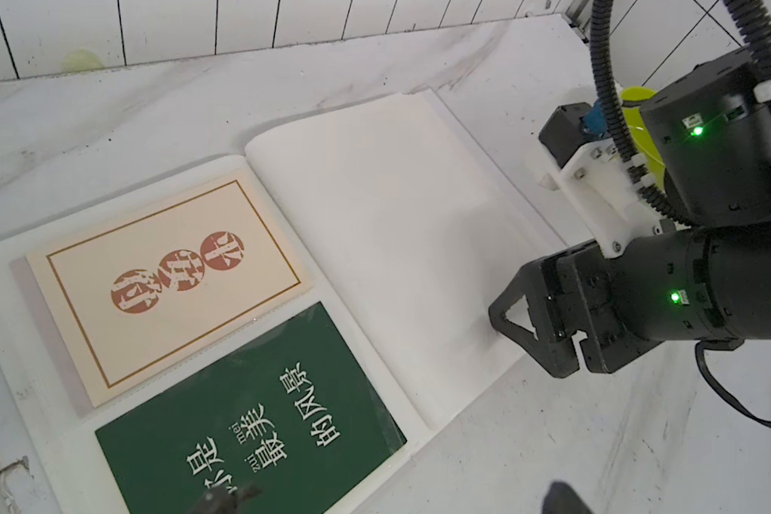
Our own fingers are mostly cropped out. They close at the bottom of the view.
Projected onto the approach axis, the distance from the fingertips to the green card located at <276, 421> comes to fifteen centimetres.
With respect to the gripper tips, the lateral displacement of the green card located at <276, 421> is six centimetres to the left.
